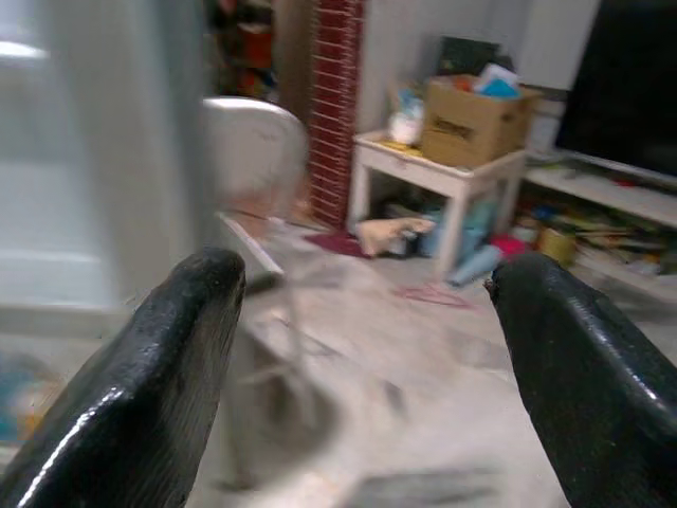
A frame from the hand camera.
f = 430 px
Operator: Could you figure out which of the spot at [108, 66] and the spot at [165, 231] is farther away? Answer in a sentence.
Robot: The spot at [165, 231] is more distant.
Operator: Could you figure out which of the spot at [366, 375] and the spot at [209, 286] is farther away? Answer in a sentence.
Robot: The spot at [366, 375] is more distant.
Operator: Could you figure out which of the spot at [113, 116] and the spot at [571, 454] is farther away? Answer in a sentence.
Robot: The spot at [113, 116] is more distant.
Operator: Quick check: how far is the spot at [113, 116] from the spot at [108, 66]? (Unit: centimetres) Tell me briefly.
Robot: Just about 3.3cm.
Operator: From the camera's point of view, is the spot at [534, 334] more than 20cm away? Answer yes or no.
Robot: No
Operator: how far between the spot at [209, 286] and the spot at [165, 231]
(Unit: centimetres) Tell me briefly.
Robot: Just about 32.4cm.
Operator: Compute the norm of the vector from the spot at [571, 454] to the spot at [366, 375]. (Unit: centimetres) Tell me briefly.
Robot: Straight line: 108.1cm.
